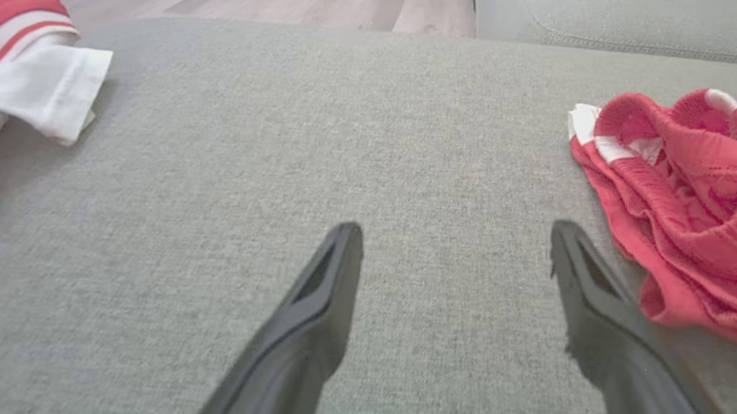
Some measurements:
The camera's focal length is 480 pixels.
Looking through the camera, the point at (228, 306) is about 178 mm away.
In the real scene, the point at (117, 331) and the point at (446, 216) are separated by 126 mm, point to point.
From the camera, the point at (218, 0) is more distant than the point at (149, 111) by 1424 mm.
